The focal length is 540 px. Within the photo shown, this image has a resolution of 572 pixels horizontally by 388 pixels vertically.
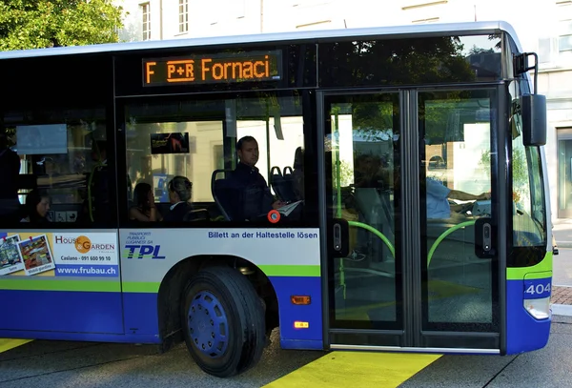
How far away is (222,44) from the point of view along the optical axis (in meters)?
4.50

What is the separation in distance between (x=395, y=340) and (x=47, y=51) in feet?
12.8

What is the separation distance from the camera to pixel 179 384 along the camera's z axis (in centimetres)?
448

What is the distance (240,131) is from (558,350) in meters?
3.67

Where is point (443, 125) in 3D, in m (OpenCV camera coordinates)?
(1.25, -0.54, 4.25)

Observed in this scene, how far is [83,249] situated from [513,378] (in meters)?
3.84

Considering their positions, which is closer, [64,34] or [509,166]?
[509,166]

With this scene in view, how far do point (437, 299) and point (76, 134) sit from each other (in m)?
3.39

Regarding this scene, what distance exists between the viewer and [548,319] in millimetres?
4230

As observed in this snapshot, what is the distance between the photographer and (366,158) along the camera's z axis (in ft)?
14.3

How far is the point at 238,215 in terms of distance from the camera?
453 cm

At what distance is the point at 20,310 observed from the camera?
4930mm

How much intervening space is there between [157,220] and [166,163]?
0.50m

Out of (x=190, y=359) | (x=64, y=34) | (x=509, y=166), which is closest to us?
(x=509, y=166)

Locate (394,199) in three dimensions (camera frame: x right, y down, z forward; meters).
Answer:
(0.87, 0.05, 4.31)

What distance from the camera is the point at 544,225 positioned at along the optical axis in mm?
4238

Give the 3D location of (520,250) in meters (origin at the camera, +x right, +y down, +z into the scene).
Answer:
(1.80, 0.43, 4.13)

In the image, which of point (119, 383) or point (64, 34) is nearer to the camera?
point (119, 383)

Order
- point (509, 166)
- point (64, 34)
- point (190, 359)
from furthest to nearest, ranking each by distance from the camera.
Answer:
point (64, 34), point (190, 359), point (509, 166)

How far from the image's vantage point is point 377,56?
4.25 m

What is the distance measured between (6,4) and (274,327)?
1302 cm

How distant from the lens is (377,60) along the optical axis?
4250 millimetres

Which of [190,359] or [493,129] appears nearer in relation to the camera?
[493,129]
